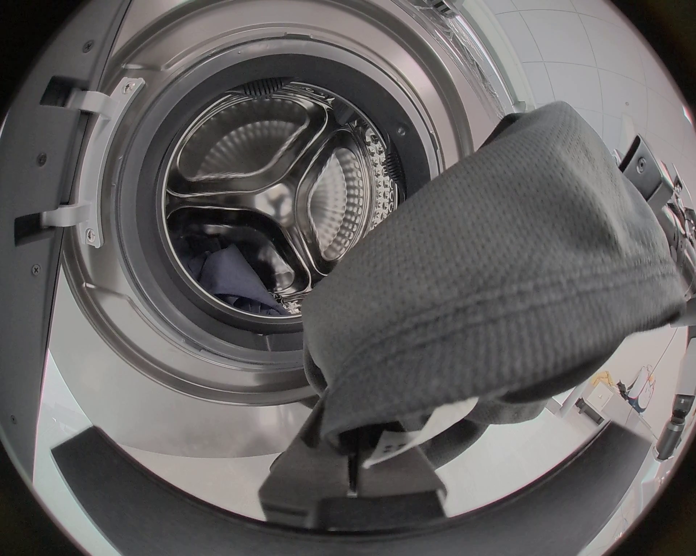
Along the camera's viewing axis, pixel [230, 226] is 36.4 cm out.
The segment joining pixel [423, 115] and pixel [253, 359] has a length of 31.8 cm.
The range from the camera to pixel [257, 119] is 29.4 cm.
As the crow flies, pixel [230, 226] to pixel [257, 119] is 23.7 cm.
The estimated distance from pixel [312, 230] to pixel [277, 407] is 36.9 cm.
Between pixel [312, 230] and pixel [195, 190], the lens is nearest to pixel [195, 190].
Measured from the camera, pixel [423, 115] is 15.2 cm away.
